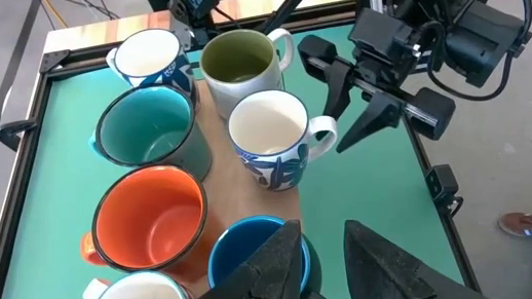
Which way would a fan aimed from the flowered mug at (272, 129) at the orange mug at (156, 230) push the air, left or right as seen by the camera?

Left

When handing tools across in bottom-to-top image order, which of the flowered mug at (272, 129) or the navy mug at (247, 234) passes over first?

The navy mug

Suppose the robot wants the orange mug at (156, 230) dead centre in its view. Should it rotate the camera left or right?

Left

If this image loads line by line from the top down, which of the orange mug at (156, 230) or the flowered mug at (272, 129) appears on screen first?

The flowered mug

